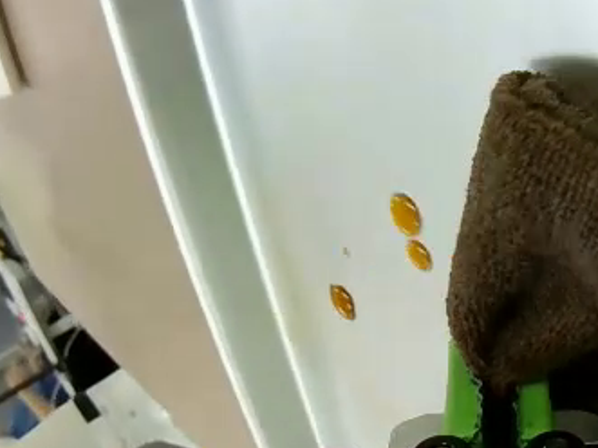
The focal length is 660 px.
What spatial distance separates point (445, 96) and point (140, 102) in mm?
129

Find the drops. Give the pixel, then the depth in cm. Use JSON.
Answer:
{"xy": [407, 212], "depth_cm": 18.2}

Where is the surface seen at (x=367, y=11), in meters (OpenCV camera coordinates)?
(0.017, -0.053, 0.158)

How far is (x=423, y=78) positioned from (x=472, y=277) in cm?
5.4

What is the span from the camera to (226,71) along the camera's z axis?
22.5 centimetres

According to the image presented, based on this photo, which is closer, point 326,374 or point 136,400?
point 326,374

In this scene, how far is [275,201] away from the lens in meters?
0.24

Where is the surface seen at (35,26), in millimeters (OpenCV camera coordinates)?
(-171, -123, 387)

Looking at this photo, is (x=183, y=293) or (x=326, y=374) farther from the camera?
(x=183, y=293)

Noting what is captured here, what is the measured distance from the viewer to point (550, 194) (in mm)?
112

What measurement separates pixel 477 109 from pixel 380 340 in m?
0.11

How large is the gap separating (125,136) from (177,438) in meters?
0.69

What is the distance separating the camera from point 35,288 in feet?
7.54

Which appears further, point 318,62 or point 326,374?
point 326,374

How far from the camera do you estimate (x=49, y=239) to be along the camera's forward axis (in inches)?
27.59

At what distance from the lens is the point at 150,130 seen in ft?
0.80

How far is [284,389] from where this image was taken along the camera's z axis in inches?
11.95

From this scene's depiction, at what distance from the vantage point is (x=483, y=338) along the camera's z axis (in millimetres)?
124
